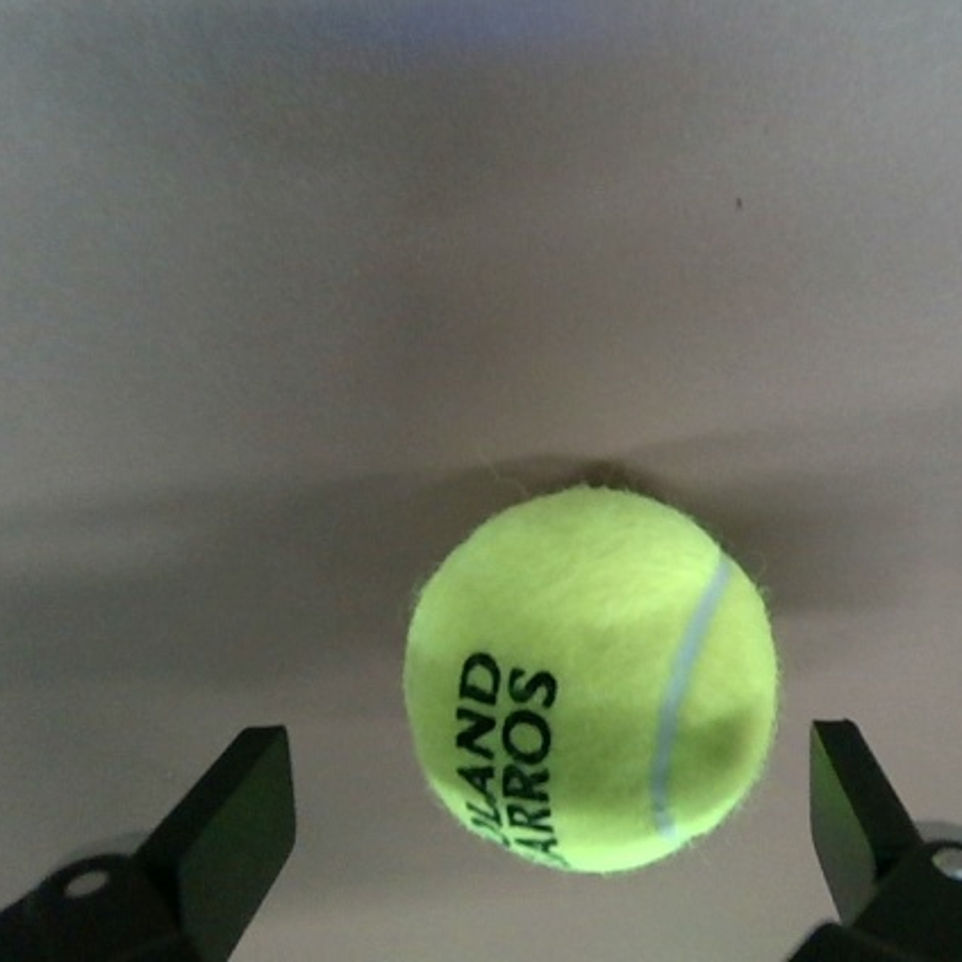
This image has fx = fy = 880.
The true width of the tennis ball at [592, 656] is 6.4 cm.
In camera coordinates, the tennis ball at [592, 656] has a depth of 13.8 cm.
